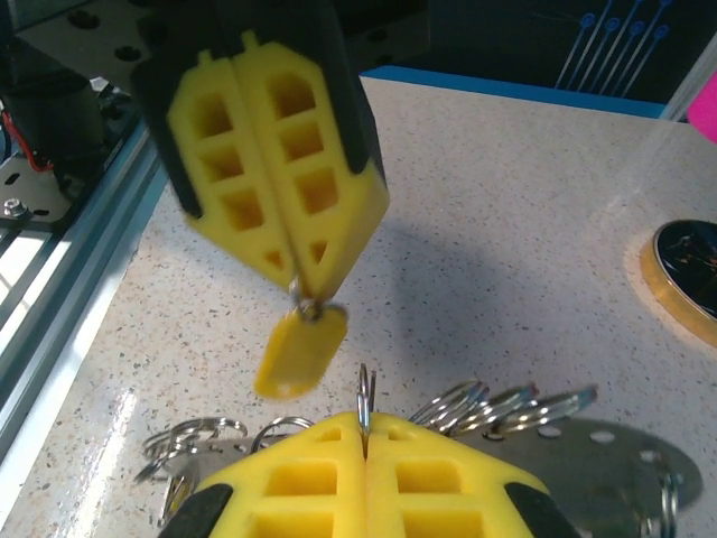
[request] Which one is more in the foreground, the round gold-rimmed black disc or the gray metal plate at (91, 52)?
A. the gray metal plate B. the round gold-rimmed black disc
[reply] A.
